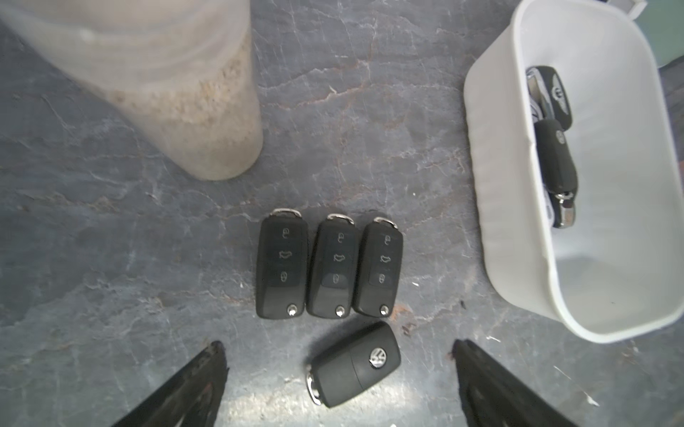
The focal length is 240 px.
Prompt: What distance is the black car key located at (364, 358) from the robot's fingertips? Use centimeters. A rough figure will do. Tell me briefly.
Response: Close to 8 cm.

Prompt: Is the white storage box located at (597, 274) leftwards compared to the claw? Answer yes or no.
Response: no

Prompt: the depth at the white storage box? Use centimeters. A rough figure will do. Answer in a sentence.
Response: It's 24 cm away.

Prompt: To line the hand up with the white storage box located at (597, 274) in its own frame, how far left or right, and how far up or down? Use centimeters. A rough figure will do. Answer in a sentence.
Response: It's 26 cm to the right and 7 cm down.

